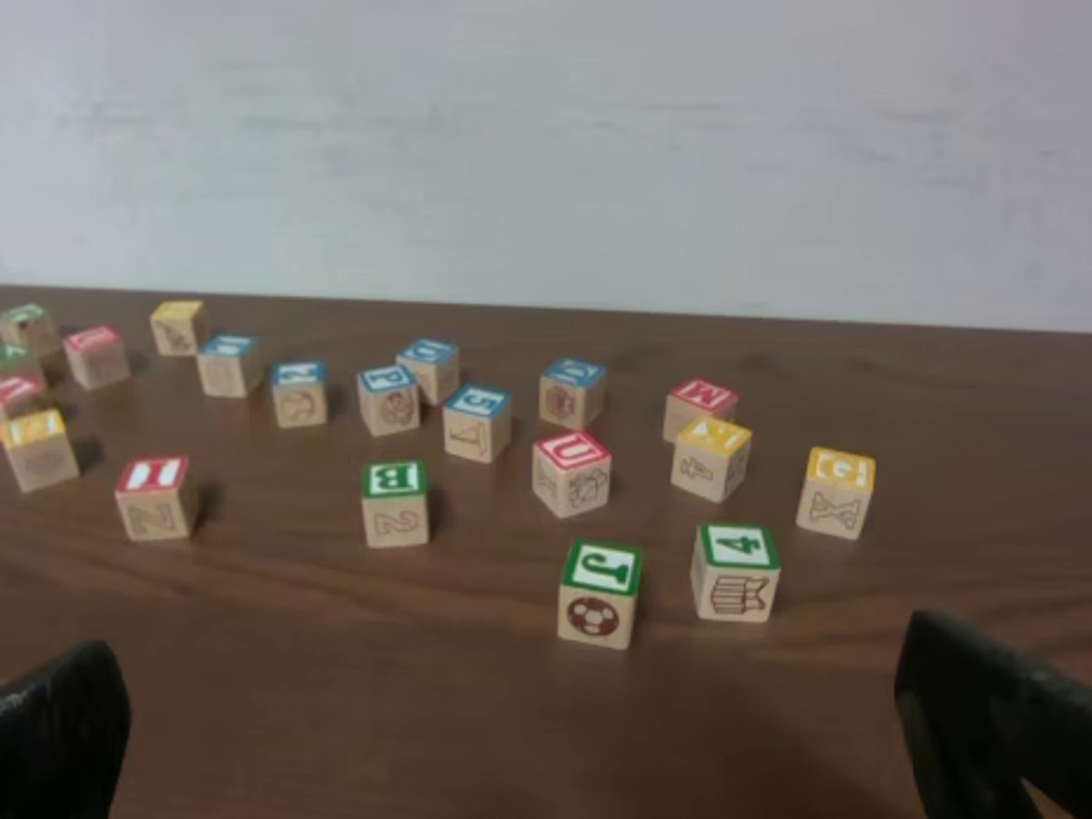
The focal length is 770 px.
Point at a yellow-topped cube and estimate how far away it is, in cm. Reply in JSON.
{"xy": [841, 471], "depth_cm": 37.0}
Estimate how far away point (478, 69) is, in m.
0.547
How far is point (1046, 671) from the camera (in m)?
0.074
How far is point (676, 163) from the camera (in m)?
0.560
